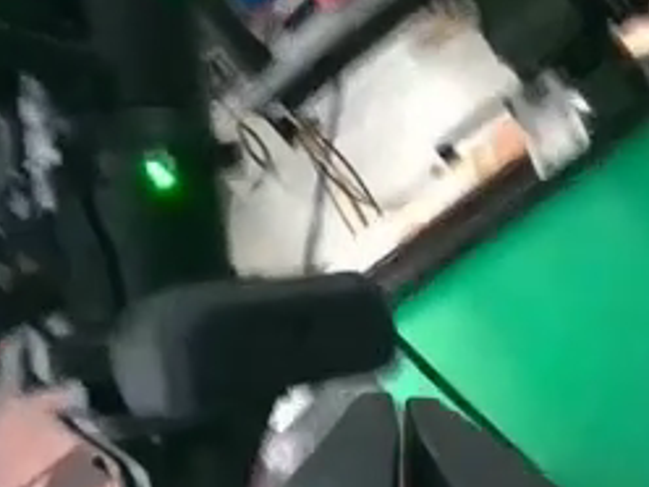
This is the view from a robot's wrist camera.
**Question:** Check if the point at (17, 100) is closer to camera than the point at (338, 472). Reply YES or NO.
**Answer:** NO

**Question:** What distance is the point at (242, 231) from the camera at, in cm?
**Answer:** about 414.9 cm

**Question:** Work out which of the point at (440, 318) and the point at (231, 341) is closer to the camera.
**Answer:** the point at (231, 341)

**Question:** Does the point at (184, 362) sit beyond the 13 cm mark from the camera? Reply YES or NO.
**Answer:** YES

